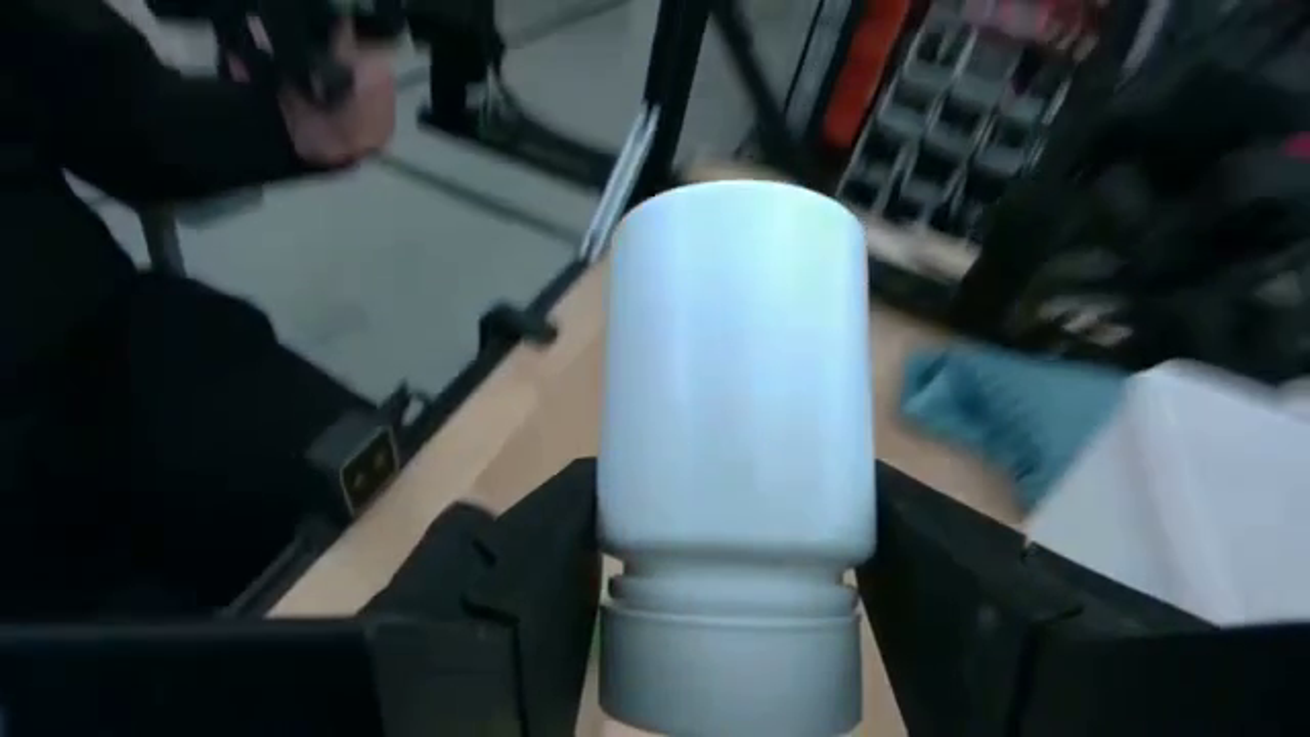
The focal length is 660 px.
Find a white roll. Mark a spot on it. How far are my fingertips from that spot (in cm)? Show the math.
Where the fingertips would meet: pixel (722, 483), depth ~ 10.9 cm
White roll: pixel (735, 369), depth ~ 8.9 cm
Ahead = object depth - fingertip depth = 8.9 - 10.9 = -2.0 cm
Right of the fingertips ~ 0.0 cm
Down from the fingertips ~ -1.9 cm
Total distance = sqrt(ahead**2 + right**2 + down**2) = sqrt((-2.0)**2 + 0.0**2 + (-1.9)**2) = 2.8 cm
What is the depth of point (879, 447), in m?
0.517
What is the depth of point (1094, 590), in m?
0.063
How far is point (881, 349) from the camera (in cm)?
60.5
